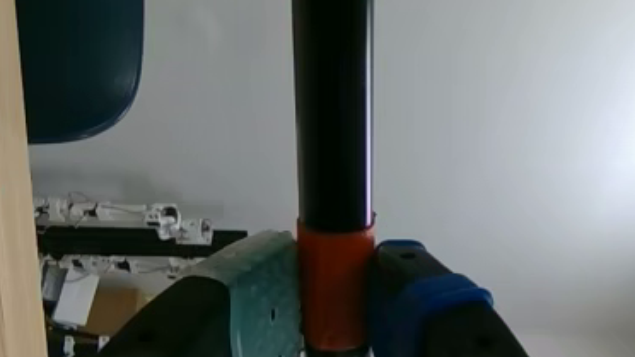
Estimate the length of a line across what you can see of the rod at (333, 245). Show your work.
Physical size ≈ 1.3 cm
Edges: (297, 245), (372, 245)
Apparent size = 372 − 297 = 75 px
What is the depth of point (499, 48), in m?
1.52
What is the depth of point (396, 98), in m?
1.63
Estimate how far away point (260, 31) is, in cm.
145.1
